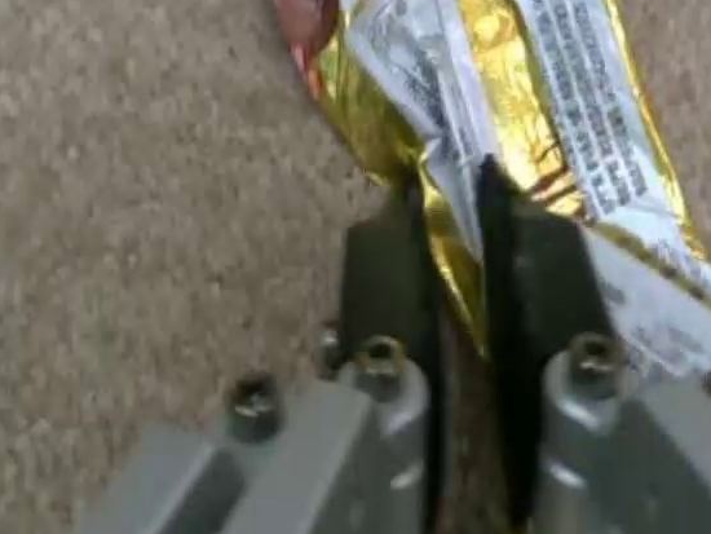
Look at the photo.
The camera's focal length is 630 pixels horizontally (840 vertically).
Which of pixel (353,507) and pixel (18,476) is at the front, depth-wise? pixel (353,507)
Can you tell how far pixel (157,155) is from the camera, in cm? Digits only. 12.3
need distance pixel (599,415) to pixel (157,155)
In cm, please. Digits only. 8.7
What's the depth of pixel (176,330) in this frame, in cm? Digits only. 11.6
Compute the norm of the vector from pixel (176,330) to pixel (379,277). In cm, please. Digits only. 3.9
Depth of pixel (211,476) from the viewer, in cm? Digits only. 7.6
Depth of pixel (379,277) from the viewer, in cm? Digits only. 10.3
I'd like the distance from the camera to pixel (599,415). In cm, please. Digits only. 8.3
